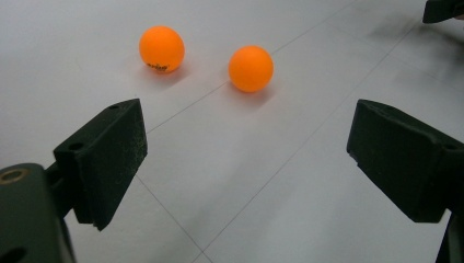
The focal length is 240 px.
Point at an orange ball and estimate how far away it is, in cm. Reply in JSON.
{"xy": [161, 48], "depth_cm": 20.1}
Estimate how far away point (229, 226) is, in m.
0.148
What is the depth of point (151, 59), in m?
0.204
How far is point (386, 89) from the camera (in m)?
0.251
